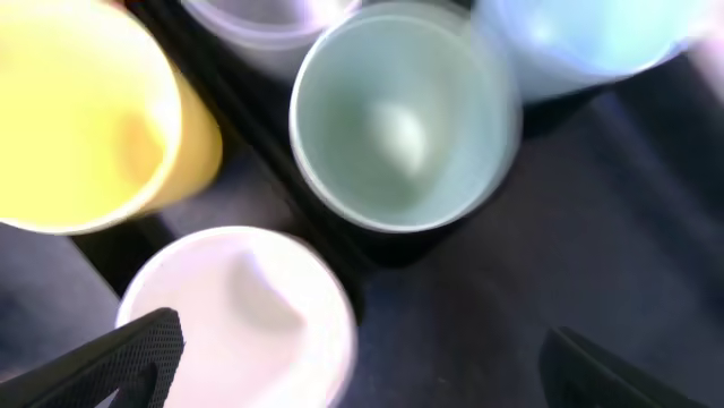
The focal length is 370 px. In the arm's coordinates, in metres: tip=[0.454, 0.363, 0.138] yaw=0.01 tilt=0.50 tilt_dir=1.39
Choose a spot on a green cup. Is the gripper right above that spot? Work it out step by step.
Green cup: at (396, 113)
Where the gripper would land: (353, 310)
Offset right in the image ≈ 0.028 m
Offset up in the image ≈ 0.086 m
Image right, in the arm's axes = (cos(yaw), sin(yaw)) = (cos(0.01), sin(0.01)) = (1.000, 0.010)
Image up, in the arm's axes = (-sin(yaw), cos(yaw)) = (-0.010, 1.000)
Move = offset right × image right + offset up × image up = 0.028 × (1.000, 0.010) + 0.086 × (-0.010, 1.000) = (0.027, 0.086) m
Goal = tip + move = (0.454, 0.363) + (0.027, 0.086) = (0.481, 0.449) m
Distance to move = √(0.027² + 0.086²) = 0.090 m
Lined up (within 0.02 m)? 0.090 ≥ 0.02, so no
